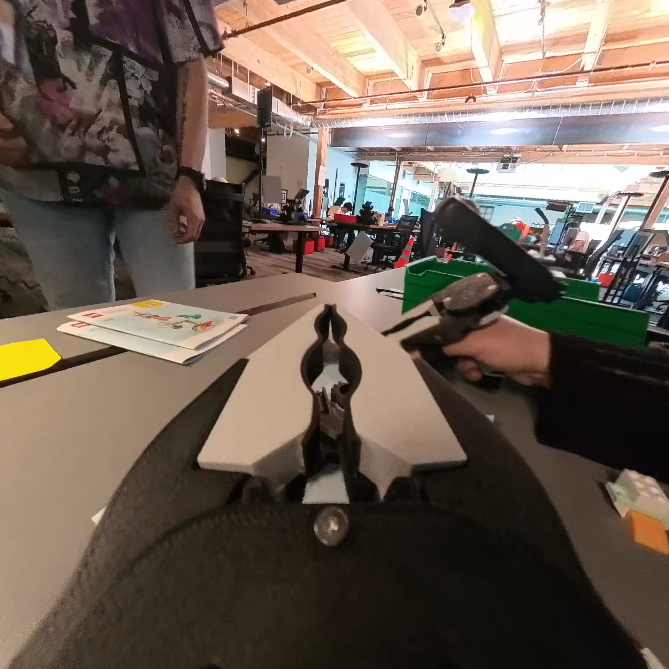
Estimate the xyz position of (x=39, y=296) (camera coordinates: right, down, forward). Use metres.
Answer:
(-2.390, -0.310, 2.277)

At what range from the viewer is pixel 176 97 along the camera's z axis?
2.109 feet

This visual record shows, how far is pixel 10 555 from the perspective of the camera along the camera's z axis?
0.133 m

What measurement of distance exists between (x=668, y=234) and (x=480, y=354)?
5.700 metres

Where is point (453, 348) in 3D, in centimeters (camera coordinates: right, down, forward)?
(11.8, 1.4, 27.8)

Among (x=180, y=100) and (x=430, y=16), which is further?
(x=430, y=16)

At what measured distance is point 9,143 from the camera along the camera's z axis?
0.517 meters

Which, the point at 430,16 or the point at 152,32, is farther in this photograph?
the point at 430,16

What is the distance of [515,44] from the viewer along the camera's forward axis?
4.135m

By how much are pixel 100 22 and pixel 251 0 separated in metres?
4.852

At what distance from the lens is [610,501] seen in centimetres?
19.9

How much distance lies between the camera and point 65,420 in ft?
0.694

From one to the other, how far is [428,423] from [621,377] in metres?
0.277

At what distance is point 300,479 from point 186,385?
0.514 ft

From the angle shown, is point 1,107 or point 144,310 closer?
point 144,310

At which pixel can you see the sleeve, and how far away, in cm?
[597,394], 24.3 cm

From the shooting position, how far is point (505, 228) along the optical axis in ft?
11.356

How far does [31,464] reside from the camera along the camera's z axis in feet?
0.581
